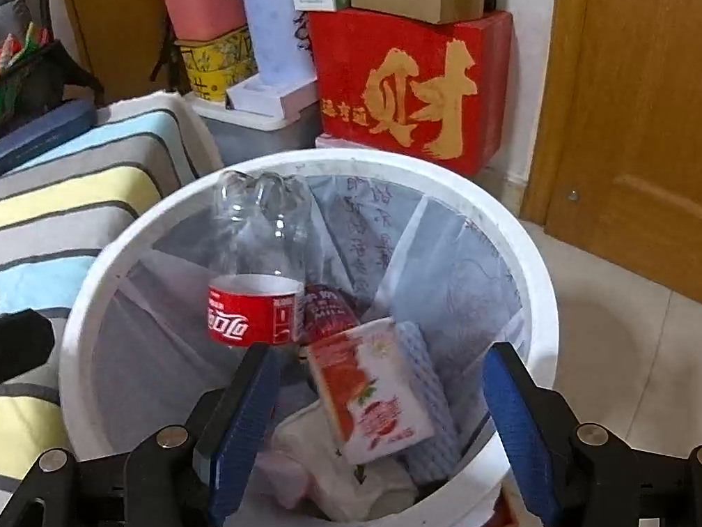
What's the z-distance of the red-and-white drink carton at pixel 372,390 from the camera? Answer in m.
0.222
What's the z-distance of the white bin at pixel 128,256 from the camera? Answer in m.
0.219
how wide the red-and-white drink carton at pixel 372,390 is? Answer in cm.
5.2
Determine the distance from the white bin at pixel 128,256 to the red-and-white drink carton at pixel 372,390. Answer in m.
0.159
